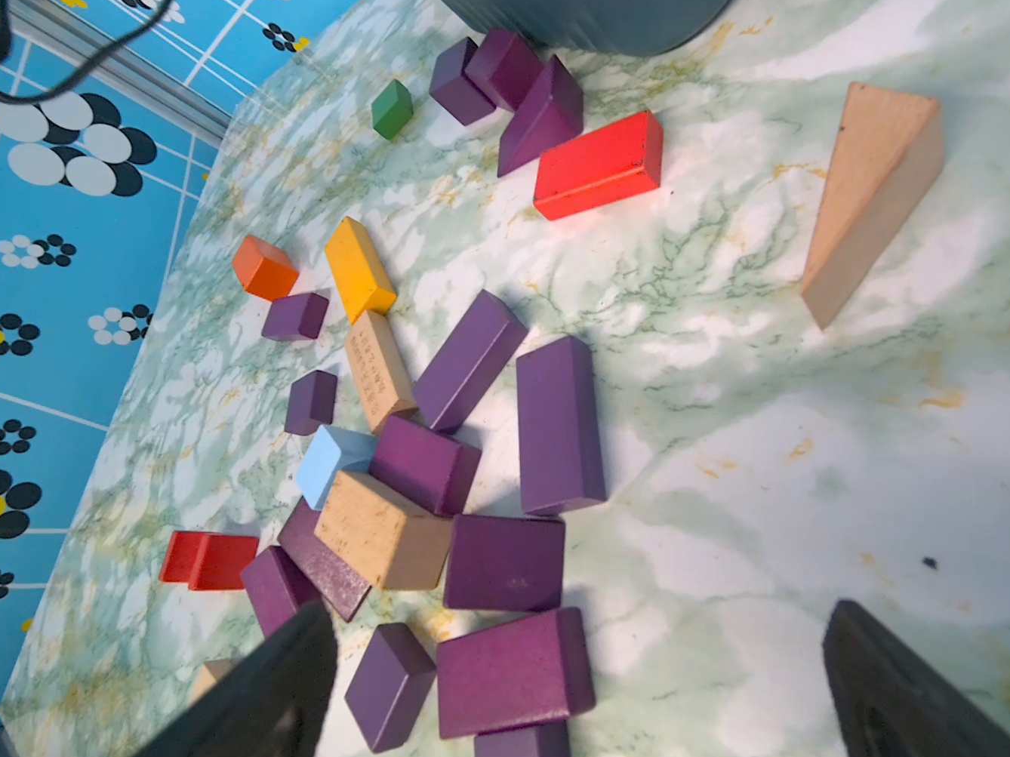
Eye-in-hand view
Input: If the camera image were flipped horizontally, on which side of the purple cube near 394,677 would the red block near 605,167 appear, right or left?
Output: Left.
Input: If a flashlight at the purple cube near 394,677 were aimed straight at the red block near 605,167, which way across the photo would its beam point, left or right?
Output: Right.
